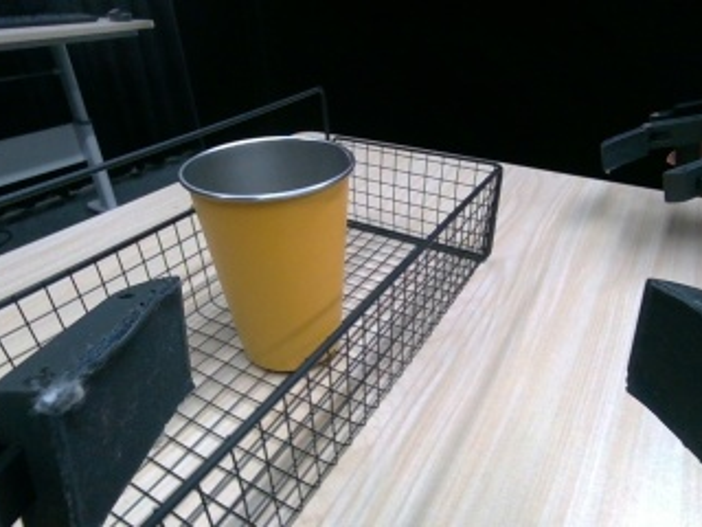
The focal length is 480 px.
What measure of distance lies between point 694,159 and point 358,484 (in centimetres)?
37.9

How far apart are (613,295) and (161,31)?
2.619 metres

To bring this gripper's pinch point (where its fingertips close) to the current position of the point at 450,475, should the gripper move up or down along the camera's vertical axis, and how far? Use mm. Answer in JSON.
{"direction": "down", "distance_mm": 89}

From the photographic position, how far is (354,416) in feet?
0.813

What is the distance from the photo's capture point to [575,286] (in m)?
0.337

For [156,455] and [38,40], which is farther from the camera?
[38,40]

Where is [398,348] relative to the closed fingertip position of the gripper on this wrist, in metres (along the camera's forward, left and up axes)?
(0.176, -0.016, -0.044)

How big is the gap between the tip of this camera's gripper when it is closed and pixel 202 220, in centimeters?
14.1

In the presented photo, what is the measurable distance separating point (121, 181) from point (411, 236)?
2.423 m

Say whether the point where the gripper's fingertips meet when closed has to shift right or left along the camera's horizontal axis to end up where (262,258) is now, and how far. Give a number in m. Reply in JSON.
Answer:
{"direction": "left", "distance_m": 0.054}

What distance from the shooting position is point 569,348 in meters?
0.283

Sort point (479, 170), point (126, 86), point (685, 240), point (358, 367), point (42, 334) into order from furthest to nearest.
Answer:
point (126, 86) > point (479, 170) > point (685, 240) > point (42, 334) > point (358, 367)

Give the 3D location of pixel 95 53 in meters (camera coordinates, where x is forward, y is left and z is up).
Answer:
(2.165, 1.147, 0.942)

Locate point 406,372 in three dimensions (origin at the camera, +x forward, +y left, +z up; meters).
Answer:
(0.273, -0.032, -0.062)

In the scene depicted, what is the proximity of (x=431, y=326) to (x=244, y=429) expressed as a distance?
0.181 metres

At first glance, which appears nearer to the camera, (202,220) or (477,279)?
(202,220)

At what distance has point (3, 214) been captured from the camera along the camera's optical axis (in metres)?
2.162

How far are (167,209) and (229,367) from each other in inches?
10.18

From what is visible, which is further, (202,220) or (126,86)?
(126,86)

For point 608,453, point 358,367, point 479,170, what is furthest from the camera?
point 479,170

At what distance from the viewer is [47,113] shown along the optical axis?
197.1 cm

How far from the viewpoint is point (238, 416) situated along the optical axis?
24.8 centimetres

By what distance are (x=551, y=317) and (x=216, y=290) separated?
0.234 meters

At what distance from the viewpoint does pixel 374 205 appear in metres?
0.465

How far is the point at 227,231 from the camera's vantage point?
21.4 centimetres

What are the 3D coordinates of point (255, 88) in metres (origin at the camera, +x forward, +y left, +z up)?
(1.636, 0.324, 0.596)

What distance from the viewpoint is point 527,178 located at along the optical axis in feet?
1.664
